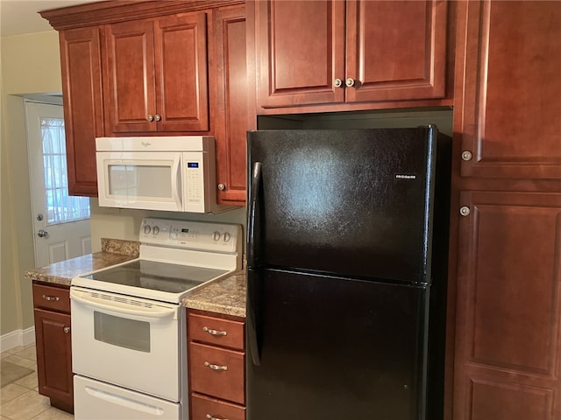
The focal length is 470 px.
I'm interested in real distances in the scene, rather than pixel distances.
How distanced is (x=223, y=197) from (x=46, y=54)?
202 cm

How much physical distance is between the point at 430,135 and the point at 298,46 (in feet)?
2.36

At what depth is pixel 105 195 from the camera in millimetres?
2738

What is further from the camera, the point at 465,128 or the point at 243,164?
the point at 243,164

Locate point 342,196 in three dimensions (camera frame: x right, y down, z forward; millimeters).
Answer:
(222, -49, 1674)

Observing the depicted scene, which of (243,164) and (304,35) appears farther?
(243,164)

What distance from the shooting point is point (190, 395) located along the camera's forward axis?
2.30 metres

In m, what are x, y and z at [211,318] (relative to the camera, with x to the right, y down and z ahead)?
(-0.33, 0.51, 2.21)

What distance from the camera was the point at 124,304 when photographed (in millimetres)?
2326

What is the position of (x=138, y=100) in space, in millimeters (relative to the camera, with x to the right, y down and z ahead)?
(-808, -624, 2643)

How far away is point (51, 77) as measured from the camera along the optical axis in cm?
347

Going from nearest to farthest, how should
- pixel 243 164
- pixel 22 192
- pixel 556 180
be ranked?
pixel 556 180 < pixel 243 164 < pixel 22 192

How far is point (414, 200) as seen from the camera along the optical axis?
1570mm

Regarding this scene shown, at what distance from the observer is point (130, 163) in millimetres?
2625

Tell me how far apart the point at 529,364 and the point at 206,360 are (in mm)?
1386

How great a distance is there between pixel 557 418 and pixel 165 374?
5.44 feet

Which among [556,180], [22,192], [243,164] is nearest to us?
[556,180]

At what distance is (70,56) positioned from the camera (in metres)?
2.81

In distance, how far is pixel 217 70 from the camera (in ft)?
7.90

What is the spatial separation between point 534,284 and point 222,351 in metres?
1.35

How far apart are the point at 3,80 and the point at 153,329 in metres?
2.59

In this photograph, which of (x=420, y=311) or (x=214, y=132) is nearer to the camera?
(x=420, y=311)

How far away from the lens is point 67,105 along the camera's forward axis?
9.41 feet
